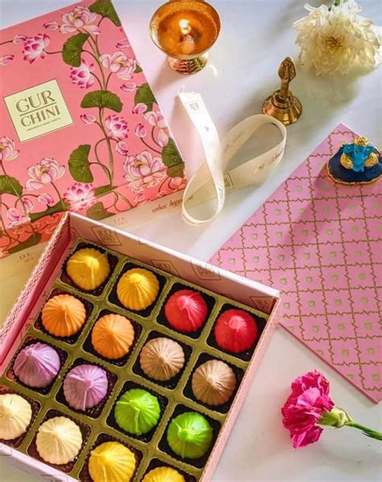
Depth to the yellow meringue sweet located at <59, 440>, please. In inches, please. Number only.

29

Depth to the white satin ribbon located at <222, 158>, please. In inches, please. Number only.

34

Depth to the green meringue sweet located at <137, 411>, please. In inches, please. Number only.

30

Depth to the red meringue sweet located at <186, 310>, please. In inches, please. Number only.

31

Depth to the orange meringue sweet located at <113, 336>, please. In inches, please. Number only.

30

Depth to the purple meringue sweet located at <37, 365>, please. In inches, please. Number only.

30

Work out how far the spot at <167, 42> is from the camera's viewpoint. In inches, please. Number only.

34

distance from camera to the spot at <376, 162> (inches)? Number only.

33

